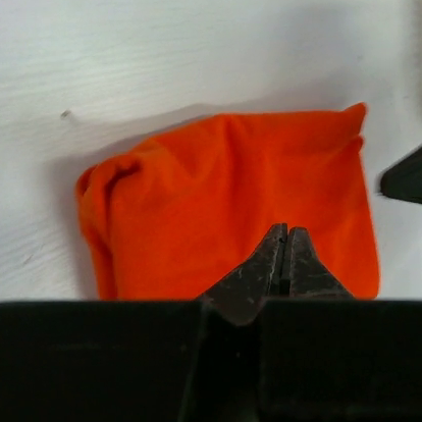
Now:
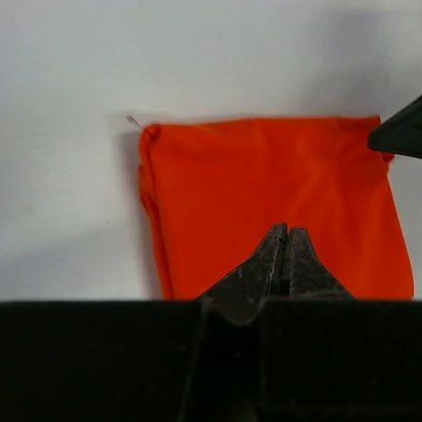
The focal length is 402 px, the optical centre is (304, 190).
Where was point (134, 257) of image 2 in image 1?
[72, 279]
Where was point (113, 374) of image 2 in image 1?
on the gripper
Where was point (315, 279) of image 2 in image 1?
on the gripper
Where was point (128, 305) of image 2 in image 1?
on the gripper
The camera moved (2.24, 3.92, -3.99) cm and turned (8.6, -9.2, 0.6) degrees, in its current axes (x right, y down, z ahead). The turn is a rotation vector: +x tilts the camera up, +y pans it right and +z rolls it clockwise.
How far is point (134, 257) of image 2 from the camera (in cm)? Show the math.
In image 1: (72, 279)
Lens distortion: small
Corrected for the turn = (72, 279) rotated by (-8.6, 9.2, -0.6) degrees = (145, 338)
Disparity in y = 338 − 257 = 81 px
Pixels from centre = 338 − 190 = 148 px
Depth = (focal length × move down − pixels from centre × move ahead) / disparity = (402 × 3.92 − 148 × (-3.99)) / 81 = (1575.84 − (-590.52)) / 81 = 2166.36 / 81 = 26.7 cm
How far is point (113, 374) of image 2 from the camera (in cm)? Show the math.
In image 1: it moves with the camera, so can't triangulate
Estimated depth ≈ 3.1 cm
